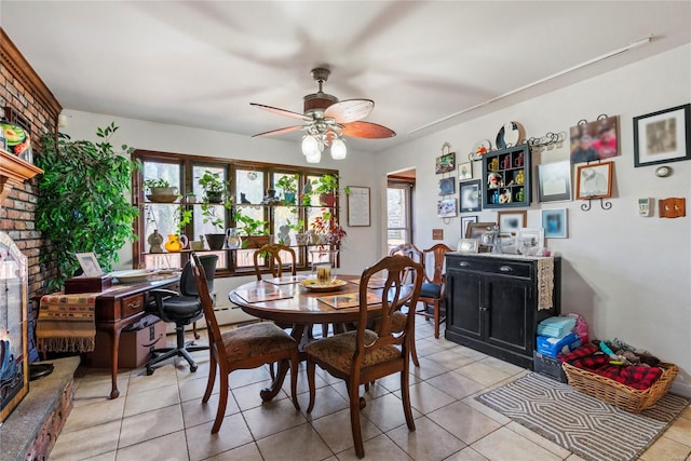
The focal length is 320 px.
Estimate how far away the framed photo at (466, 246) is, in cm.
340.8
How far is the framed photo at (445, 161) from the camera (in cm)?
396.2
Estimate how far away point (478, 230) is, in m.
3.546
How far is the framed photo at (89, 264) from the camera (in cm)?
258.6
